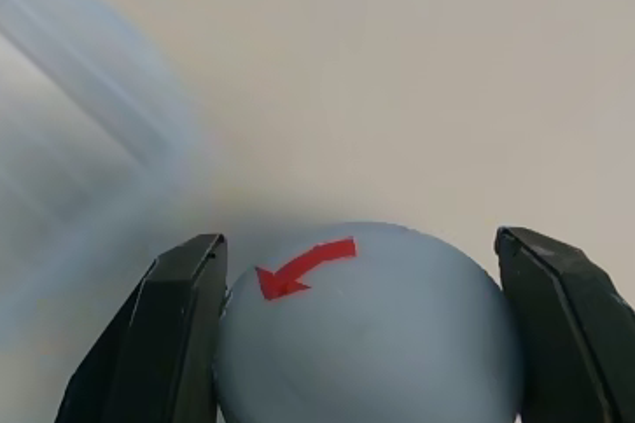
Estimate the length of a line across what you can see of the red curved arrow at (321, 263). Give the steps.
True size ≈ 1.7 cm
Endpoints: (261, 286), (356, 250)
Apparent size = √((356 − 261)² + (286 − 250)²) = 102 px
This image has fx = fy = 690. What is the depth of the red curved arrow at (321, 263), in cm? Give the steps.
Distance from the camera = focal length × true size / apparent size = 690 × 1.7 / 102 = 11.5 cm
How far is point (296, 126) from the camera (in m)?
0.205
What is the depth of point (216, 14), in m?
0.224
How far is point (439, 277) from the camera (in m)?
0.115
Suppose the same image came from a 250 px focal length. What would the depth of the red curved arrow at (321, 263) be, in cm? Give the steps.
Distance from the camera = focal length × true size / apparent size = 250 × 1.7 / 102 = 4.2 cm
